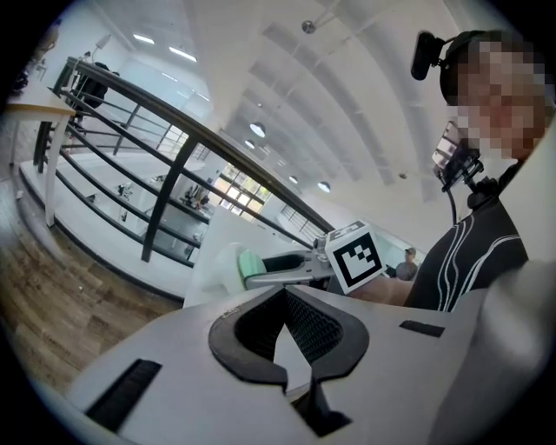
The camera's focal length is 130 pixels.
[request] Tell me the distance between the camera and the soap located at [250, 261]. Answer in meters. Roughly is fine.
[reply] 0.2 metres
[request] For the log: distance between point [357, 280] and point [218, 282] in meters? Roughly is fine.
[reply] 0.2 metres
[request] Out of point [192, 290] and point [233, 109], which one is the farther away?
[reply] point [233, 109]
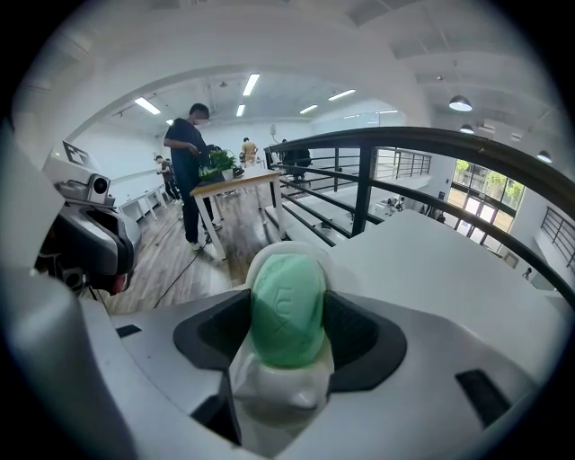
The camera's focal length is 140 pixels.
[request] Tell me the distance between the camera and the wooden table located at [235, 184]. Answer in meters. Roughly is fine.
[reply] 1.1 metres
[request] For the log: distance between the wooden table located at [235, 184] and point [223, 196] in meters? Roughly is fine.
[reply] 2.9 metres
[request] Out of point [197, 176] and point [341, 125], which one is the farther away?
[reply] point [341, 125]
